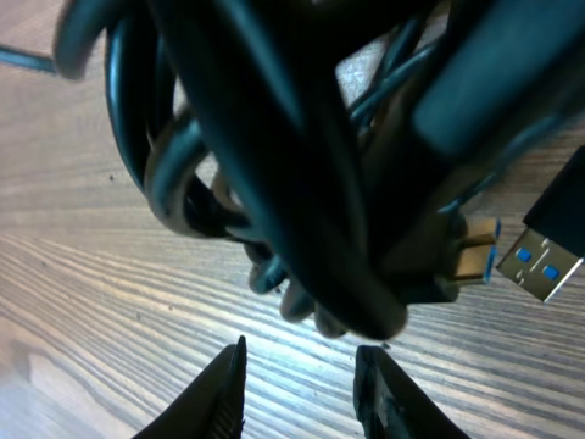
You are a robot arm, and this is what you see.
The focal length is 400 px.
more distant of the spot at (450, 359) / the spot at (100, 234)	the spot at (100, 234)
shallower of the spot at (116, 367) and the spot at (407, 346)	the spot at (407, 346)
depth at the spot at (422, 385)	141 millimeters
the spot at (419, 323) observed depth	138 millimeters
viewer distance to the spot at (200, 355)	217 millimeters
